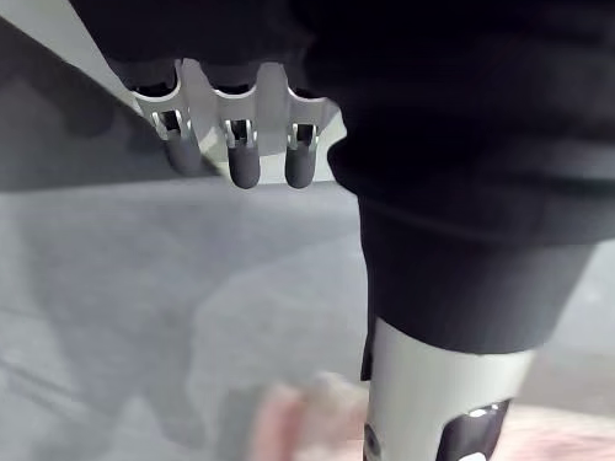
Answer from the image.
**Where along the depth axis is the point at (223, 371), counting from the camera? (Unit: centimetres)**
Approximately 20.5 cm.

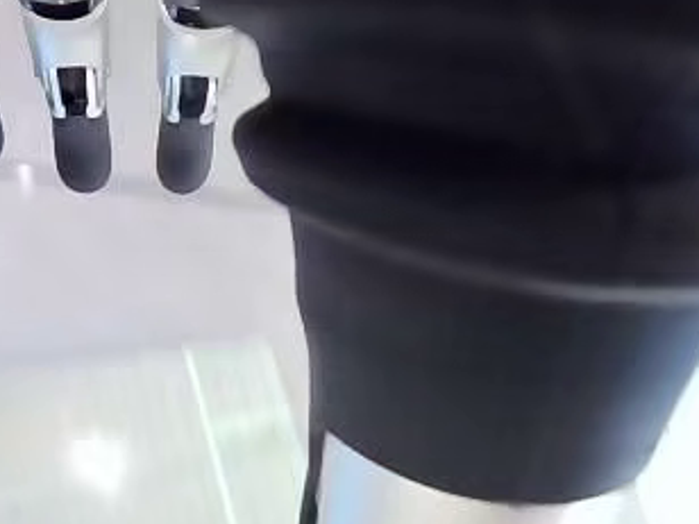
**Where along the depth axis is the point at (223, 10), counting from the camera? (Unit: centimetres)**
Approximately 6.4 cm.

